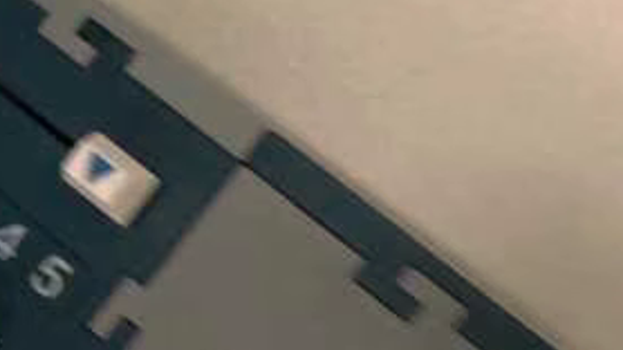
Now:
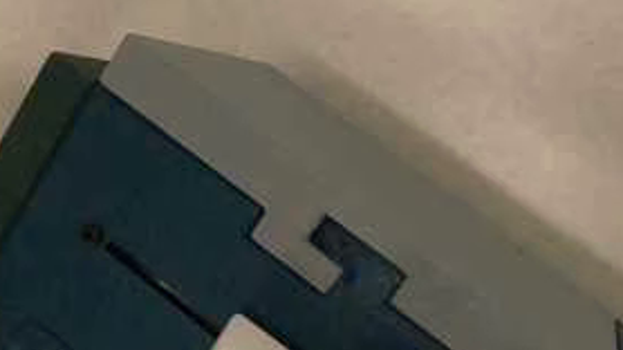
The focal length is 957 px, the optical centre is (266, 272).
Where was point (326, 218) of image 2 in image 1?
[89, 20]
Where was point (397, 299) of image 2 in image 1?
[130, 68]
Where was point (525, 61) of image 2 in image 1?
[262, 7]
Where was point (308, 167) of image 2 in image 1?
out of view
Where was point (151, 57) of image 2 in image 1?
out of view
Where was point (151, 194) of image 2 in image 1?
out of view
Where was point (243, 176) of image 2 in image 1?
out of view
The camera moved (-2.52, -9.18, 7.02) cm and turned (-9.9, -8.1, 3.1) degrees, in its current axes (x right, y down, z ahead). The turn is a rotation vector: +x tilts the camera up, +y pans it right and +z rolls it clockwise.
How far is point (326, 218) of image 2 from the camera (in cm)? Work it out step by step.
Same point in image 1: (89, 20)
Lens distortion: small
Corrected for the turn = (89, 20) rotated by (9.9, 8.1, -3.1) degrees = (201, -154)
Disparity in y = -154 - 218 = -372 px
Pixels from centre = -154 - 272 = -426 px
Depth = (focal length · move down - pixels from centre · move ahead) / disparity = (957 · (-9.18) - (-426) · 7.02) / (-372) = (-8785.26 - (-2990.52)) / (-372) = -5794.74 / (-372) = 15.6 cm
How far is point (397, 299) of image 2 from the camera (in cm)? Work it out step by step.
Same point in image 1: (130, 68)
Lens distortion: small
Corrected for the turn = (130, 68) rotated by (9.9, 8.1, -3.1) degrees = (247, -106)
Disparity in y = -106 - 299 = -405 px
Pixels from centre = -106 - 272 = -378 px
Depth = (focal length · move down - pixels from centre · move ahead) / disparity = (957 · (-9.18) - (-378) · 7.02) / (-405) = (-8785.26 - (-2653.56)) / (-405) = -6131.7 / (-405) = 15.1 cm
